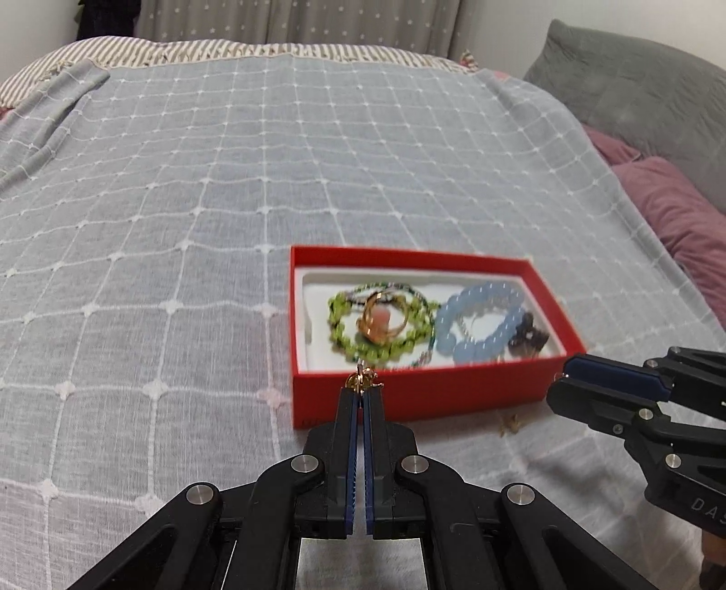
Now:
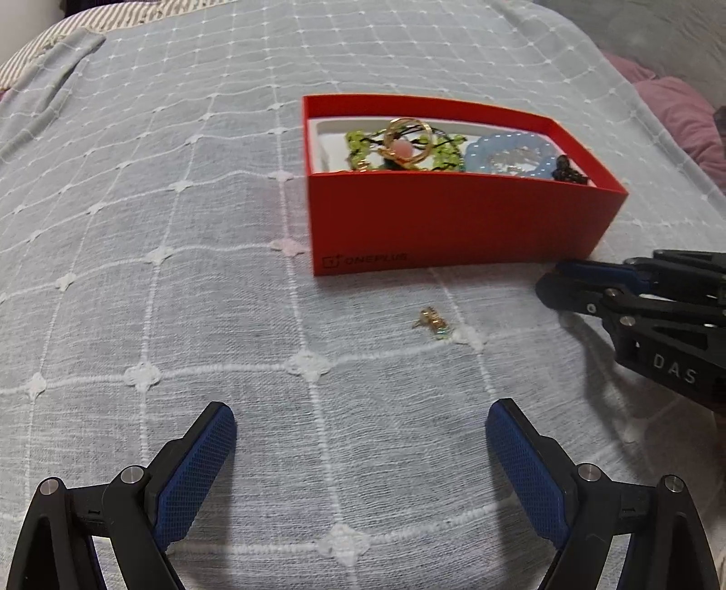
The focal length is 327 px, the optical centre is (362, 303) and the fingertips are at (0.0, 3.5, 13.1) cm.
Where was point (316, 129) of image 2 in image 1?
[301, 282]
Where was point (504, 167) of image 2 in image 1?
[472, 323]
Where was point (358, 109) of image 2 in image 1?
[343, 261]
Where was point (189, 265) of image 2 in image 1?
[184, 409]
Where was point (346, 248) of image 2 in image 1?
[323, 415]
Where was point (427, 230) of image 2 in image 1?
[392, 404]
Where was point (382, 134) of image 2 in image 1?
[363, 294]
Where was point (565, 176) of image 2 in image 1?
[526, 334]
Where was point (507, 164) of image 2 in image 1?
[475, 318]
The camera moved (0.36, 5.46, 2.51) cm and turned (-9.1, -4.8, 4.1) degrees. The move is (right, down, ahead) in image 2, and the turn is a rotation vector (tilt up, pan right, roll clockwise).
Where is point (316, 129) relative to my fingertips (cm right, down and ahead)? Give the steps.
In image 1: (301, 282)
Lens distortion: too large to triangulate
Depth by eye: about 15.5 cm
Right of the camera: about -2.5 cm
Down from the camera: about -9.3 cm
From the fingertips = (right, down, depth) - fingertips = (-2.5, -9.3, 15.5) - (0.0, 3.5, 13.1) = (-2.5, -12.8, 2.4) cm
If I closed now, would that point be between the fingertips? no
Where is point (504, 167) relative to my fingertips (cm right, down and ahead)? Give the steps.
In image 1: (472, 323)
Lens distortion: too large to triangulate
Depth by eye: about 15.5 cm
Right of the camera: about 7.8 cm
Down from the camera: about -7.5 cm
From the fingertips = (right, down, depth) - fingertips = (7.8, -7.5, 15.5) - (0.0, 3.5, 13.1) = (7.8, -11.0, 2.4) cm
If I closed now, would that point be between the fingertips? no
